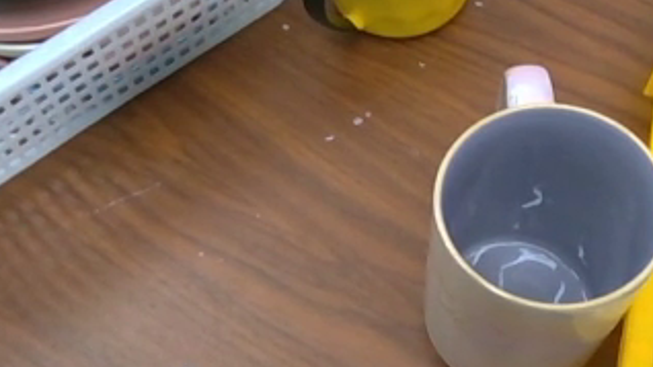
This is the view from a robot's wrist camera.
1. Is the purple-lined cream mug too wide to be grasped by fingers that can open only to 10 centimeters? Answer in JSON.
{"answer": false}
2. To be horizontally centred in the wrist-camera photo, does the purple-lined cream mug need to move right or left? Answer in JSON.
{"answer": "left"}
